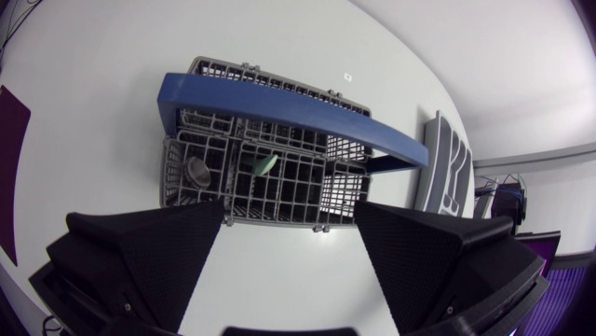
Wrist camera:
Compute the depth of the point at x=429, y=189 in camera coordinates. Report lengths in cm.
40.6
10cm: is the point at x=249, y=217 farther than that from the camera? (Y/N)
Y
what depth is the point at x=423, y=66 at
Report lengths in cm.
55.3
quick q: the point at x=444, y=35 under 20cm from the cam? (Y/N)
N
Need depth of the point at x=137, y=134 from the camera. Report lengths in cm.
24.8
